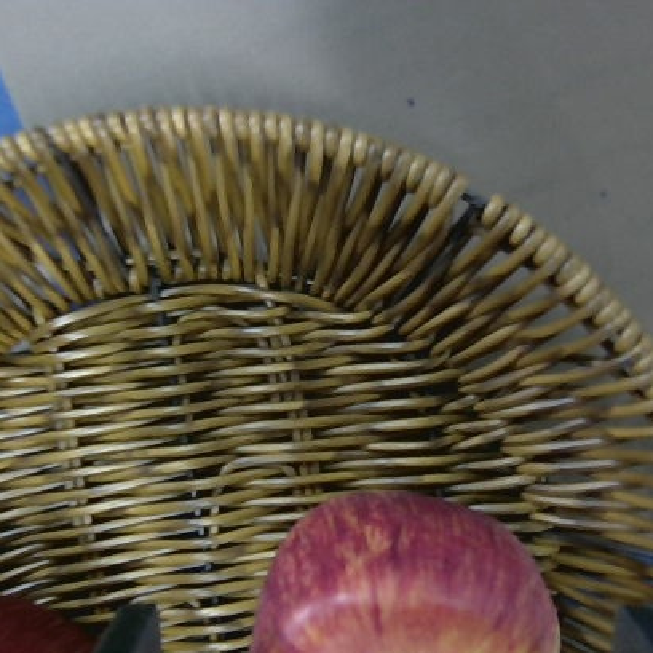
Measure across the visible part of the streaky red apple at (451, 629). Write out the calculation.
Actual size ≈ 6.1 cm
Endpoints: (254, 629), (559, 629)
Apparent size = 559 − 254 = 305 px
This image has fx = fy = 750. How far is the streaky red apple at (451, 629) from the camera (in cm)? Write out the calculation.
Distance from the camera = focal length × actual size ÷ apparent size = 750 × 6.1 ÷ 305 = 15.0 cm
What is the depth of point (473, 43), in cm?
18.3
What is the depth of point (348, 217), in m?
0.167
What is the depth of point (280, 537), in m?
0.200
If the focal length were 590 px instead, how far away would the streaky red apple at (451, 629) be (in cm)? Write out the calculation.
Distance from the camera = focal length × actual size ÷ apparent size = 590 × 6.1 ÷ 305 = 11.8 cm
